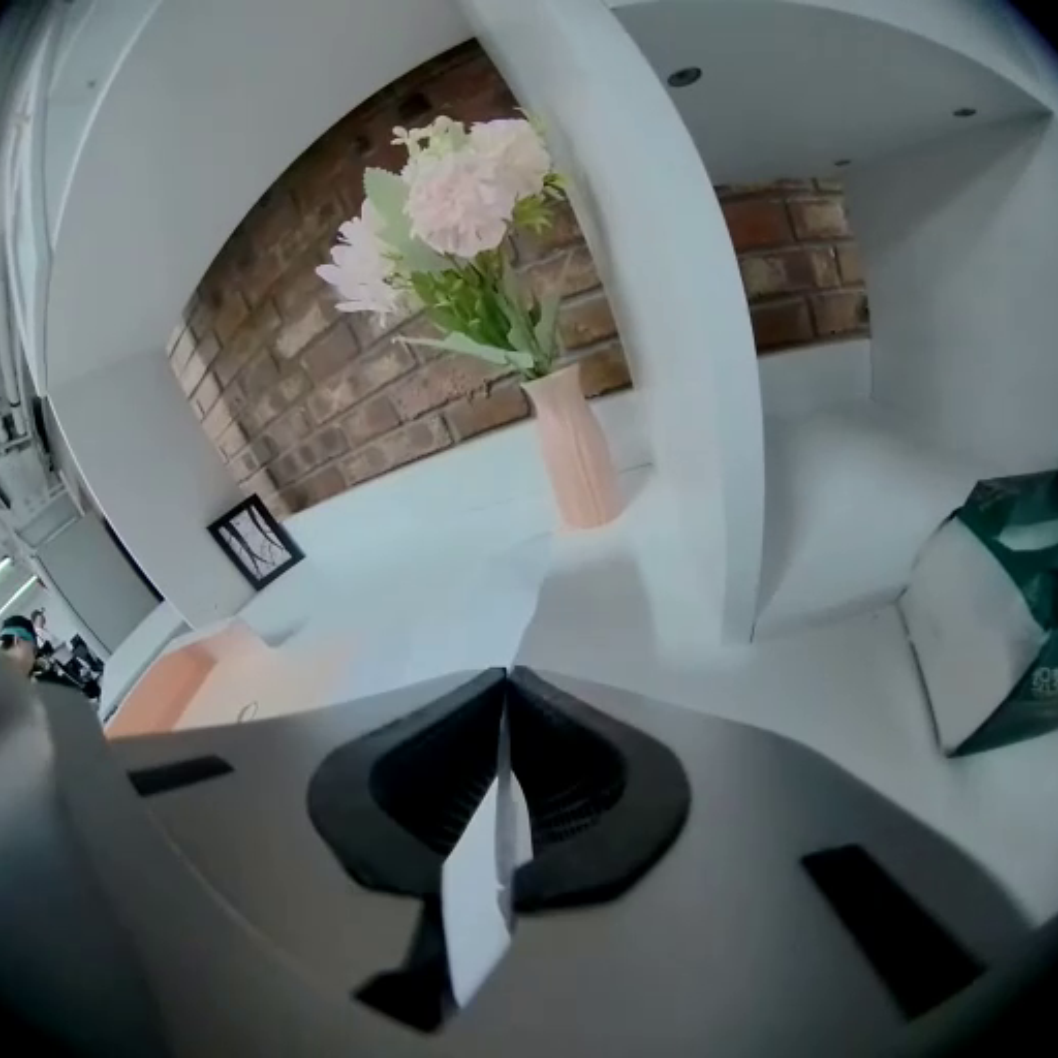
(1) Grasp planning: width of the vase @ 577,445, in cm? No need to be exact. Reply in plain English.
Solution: Edge to edge, the vase @ 577,445 spans 5cm.
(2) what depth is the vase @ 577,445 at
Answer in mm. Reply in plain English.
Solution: The vase @ 577,445 is at a depth of 226mm.
